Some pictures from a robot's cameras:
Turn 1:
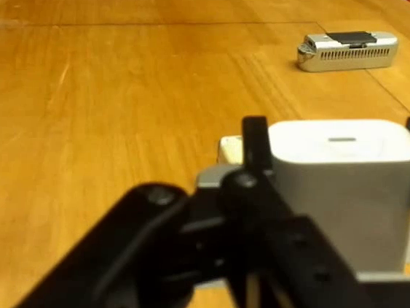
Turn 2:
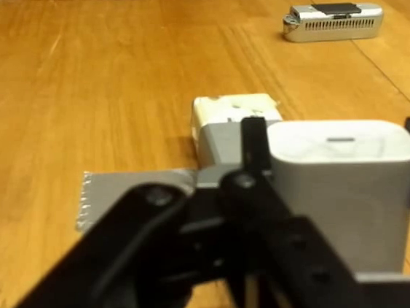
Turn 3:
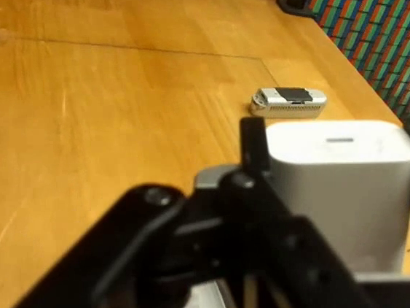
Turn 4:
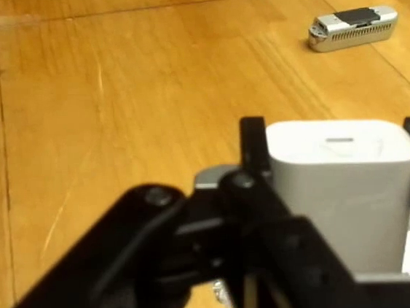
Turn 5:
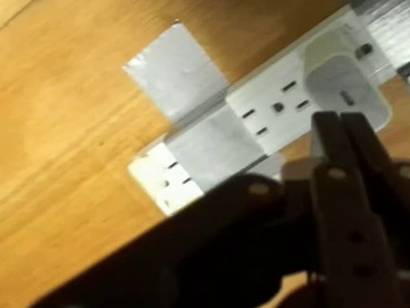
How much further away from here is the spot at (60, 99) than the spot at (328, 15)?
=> 58 millimetres
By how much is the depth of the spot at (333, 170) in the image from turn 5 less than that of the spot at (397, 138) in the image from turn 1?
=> 25 millimetres
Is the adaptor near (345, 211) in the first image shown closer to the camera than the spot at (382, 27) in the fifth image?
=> yes
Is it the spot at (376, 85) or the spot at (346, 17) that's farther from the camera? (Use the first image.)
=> the spot at (346, 17)
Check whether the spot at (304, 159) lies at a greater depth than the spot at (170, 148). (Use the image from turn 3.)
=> no
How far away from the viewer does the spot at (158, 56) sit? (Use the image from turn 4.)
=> 444 millimetres
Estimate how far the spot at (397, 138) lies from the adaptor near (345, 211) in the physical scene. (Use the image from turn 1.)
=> 26 millimetres
